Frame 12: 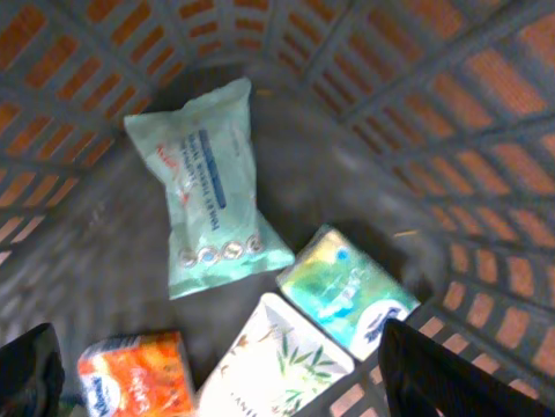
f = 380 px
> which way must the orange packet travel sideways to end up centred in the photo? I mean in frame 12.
right
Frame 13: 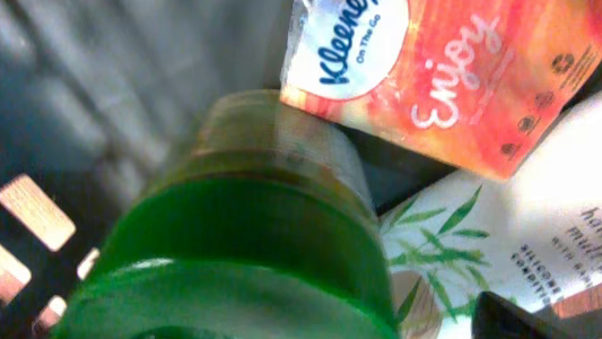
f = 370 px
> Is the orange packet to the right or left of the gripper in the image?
right
